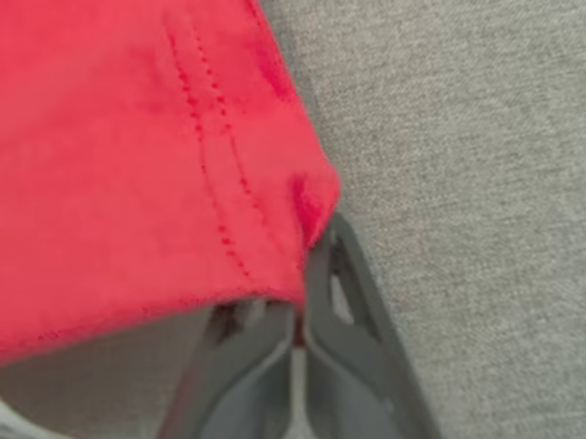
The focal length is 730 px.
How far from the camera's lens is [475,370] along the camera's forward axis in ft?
0.479

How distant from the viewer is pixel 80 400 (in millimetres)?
158

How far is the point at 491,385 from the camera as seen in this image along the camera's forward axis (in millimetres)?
145

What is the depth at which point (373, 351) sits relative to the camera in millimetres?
77

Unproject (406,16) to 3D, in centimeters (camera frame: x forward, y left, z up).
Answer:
(17.2, -2.7, 4.9)

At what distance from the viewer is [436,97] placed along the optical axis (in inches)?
6.46

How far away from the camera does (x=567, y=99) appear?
15.9 cm

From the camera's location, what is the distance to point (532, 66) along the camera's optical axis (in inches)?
6.40

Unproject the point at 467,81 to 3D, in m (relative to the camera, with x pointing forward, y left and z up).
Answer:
(0.164, -0.040, 0.031)

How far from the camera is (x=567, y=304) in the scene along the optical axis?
0.146 meters

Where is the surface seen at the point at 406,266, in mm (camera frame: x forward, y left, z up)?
(154, -24, -10)

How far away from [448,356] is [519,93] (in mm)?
60

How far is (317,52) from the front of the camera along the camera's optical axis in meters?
0.173
